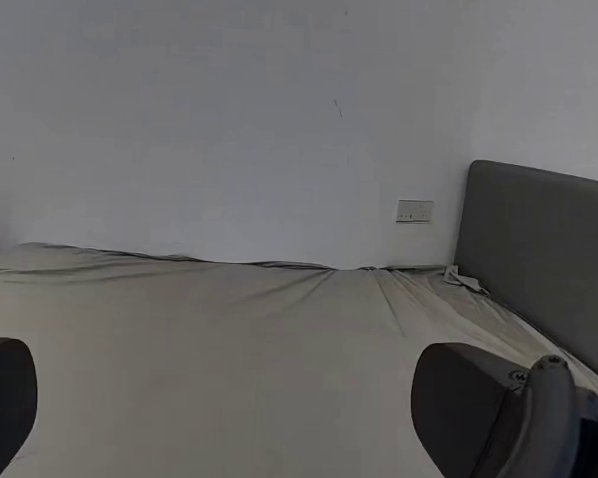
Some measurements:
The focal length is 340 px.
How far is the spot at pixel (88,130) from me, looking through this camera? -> 107.7 centimetres
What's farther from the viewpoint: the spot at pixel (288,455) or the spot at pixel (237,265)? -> the spot at pixel (237,265)
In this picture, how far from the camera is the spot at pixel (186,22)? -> 101.9 centimetres
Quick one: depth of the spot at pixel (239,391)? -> 68.9 centimetres
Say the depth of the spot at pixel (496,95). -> 128.8 centimetres
